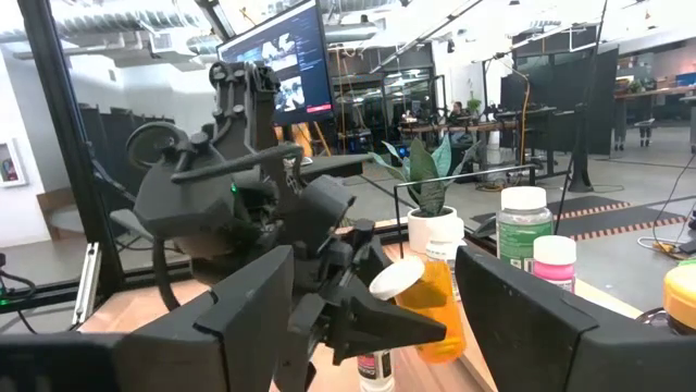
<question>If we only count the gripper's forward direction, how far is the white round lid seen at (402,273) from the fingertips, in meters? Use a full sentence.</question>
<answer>Ignoring sideways offset, the white round lid seen at (402,273) is ahead of the fingertips along the tool axis by 0.124 m.</answer>
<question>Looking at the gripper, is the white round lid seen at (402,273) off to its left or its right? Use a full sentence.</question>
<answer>Measured against the claw, the white round lid seen at (402,273) lies right.</answer>
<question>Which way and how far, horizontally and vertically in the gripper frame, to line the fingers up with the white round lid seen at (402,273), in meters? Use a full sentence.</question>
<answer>The sideways and vertical offset from the gripper's axis to the white round lid seen at (402,273) is 0.031 m right and 0.086 m down.</answer>
